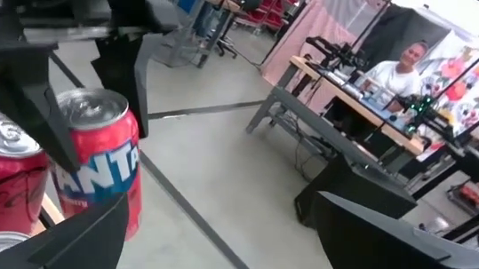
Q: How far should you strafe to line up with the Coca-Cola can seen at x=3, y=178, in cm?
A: left by 16.1
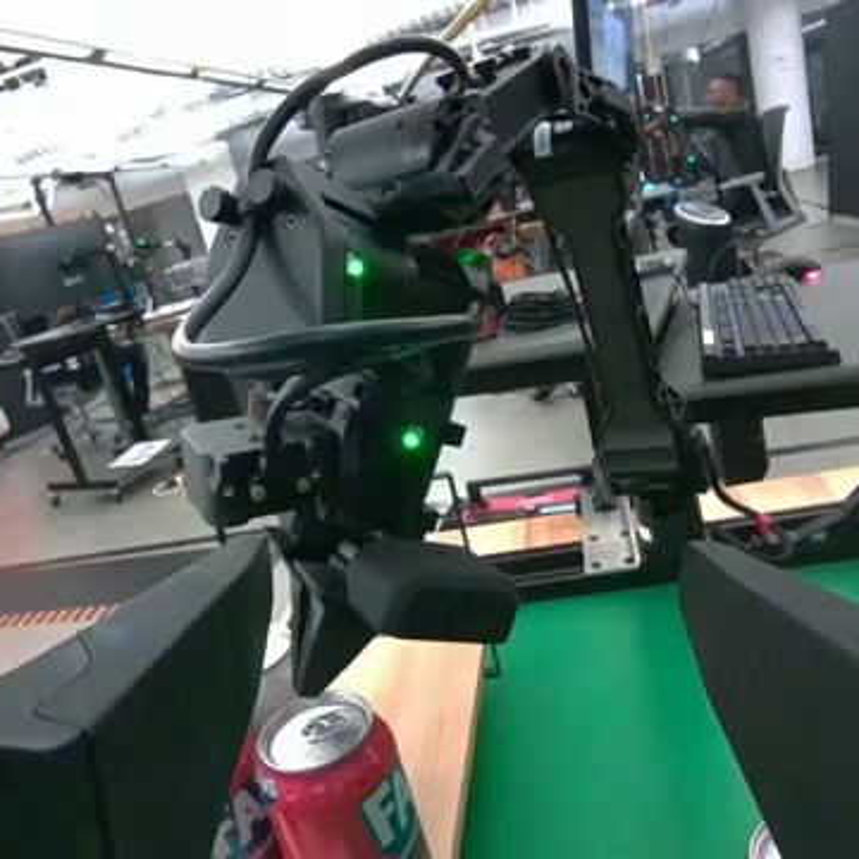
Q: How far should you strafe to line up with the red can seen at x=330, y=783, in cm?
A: left by 4.3
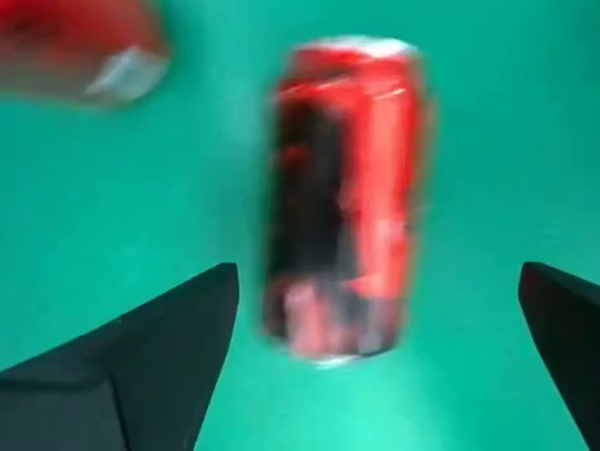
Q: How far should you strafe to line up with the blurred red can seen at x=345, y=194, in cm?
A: left by 1.2
